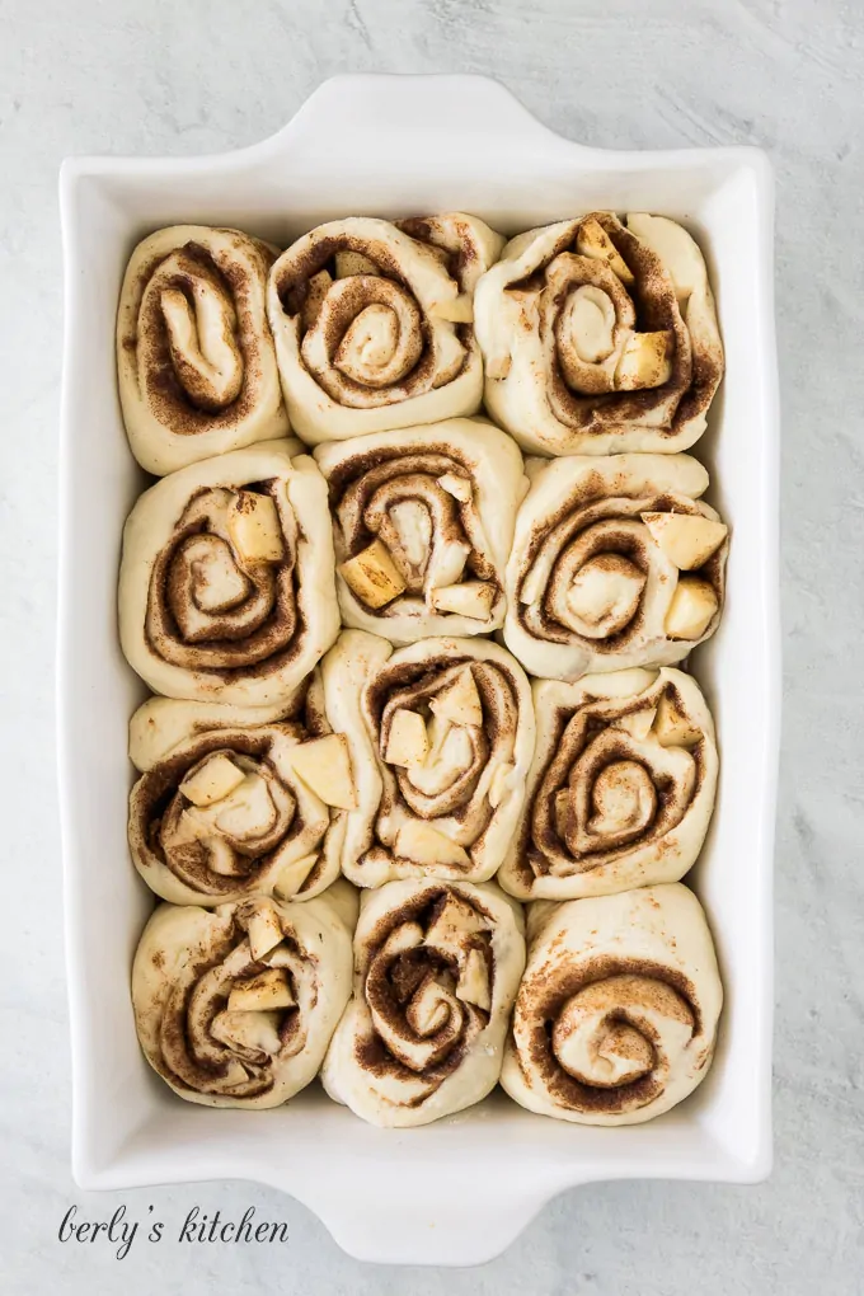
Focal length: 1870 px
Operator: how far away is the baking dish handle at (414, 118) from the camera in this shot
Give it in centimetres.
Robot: The camera is 63.9 centimetres from the baking dish handle at (414, 118).
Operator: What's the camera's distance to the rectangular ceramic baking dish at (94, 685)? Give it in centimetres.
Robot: I'd estimate 64.5 centimetres.
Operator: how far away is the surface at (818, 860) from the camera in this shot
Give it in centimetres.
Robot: I'd estimate 75.5 centimetres.
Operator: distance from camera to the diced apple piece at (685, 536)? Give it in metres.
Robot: It's about 0.653 metres away.
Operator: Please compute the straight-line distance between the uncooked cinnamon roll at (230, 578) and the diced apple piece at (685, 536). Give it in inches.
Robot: Roughly 6.3 inches in a straight line.
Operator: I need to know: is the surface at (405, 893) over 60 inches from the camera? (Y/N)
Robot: N.
